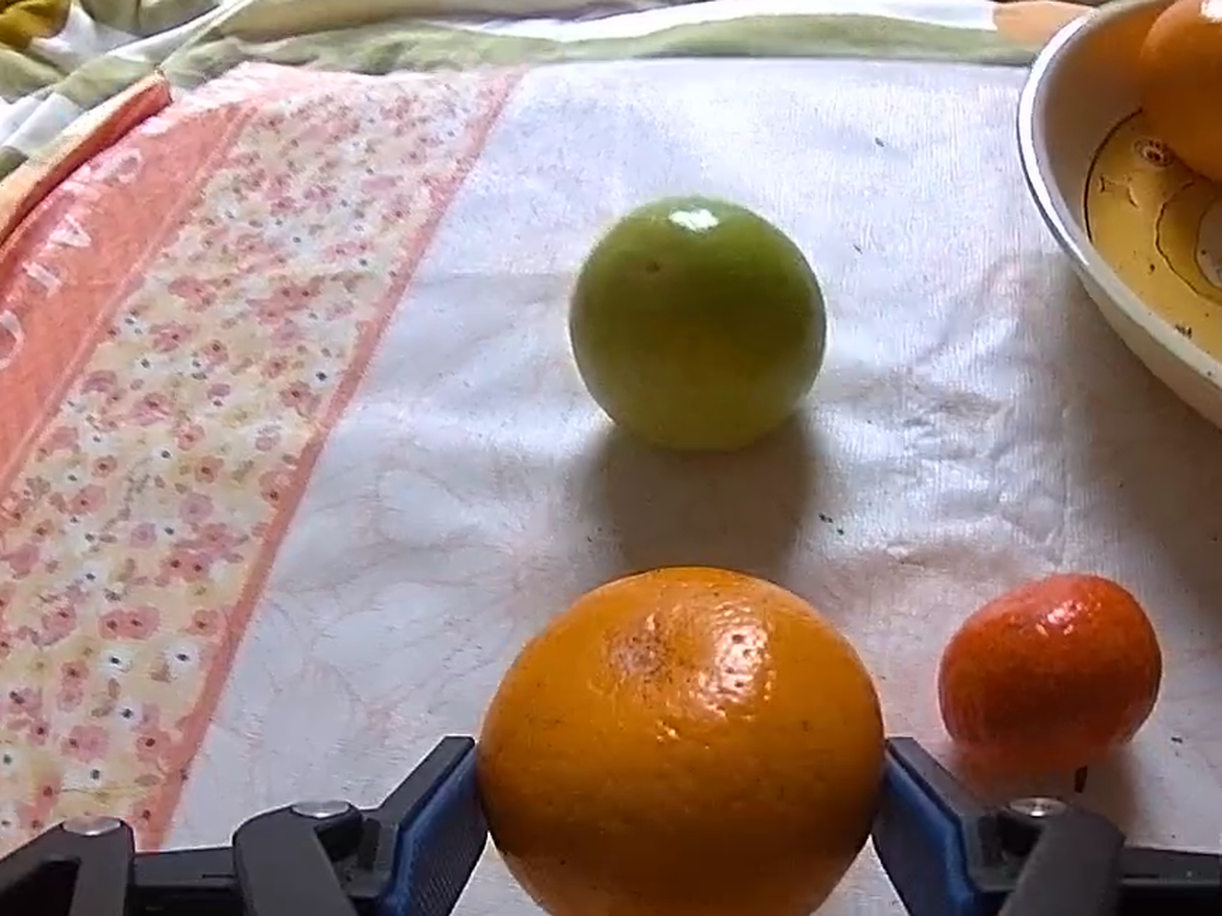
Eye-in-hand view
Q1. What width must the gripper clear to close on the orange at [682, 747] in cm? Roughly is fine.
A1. roughly 5 cm

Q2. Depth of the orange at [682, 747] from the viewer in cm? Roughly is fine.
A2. roughly 11 cm

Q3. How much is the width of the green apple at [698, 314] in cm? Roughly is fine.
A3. roughly 5 cm

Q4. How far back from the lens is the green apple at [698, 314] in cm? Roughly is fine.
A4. roughly 20 cm

